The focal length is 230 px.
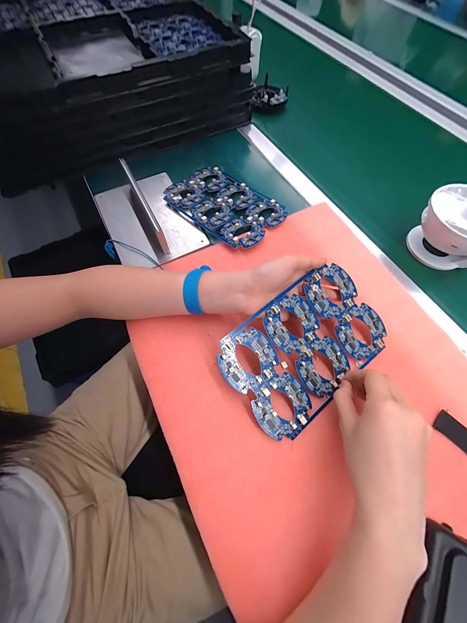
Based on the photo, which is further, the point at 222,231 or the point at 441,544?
the point at 222,231

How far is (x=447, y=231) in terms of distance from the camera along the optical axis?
330mm

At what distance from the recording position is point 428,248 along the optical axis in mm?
404

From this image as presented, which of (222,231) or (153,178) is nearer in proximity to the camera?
(222,231)

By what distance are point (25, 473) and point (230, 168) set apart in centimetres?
61.3

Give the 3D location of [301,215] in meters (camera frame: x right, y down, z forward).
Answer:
(0.121, -0.171, 0.410)

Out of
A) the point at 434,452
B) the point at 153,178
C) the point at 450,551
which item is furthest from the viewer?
the point at 153,178

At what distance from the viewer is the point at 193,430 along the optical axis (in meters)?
0.269

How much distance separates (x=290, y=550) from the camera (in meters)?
0.220

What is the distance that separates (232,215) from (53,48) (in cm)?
47.6

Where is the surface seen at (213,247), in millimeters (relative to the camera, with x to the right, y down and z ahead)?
(-33, -103, 373)

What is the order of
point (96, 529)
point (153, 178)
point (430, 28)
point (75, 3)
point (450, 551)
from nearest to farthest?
point (450, 551)
point (96, 529)
point (153, 178)
point (75, 3)
point (430, 28)

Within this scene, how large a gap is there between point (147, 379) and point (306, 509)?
22.3 cm

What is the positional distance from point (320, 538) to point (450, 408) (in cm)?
21.0

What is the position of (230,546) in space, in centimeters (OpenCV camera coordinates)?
(-0.3, 23.2, 22.8)

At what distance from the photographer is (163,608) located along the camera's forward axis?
34.8 cm

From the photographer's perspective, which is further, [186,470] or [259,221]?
[259,221]

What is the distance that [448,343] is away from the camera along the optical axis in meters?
0.311

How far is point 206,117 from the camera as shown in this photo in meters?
0.479

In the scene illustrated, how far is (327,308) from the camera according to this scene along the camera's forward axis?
294 millimetres

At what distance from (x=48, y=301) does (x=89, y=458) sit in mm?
306

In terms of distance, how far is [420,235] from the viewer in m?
0.399

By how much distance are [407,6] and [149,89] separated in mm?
1296
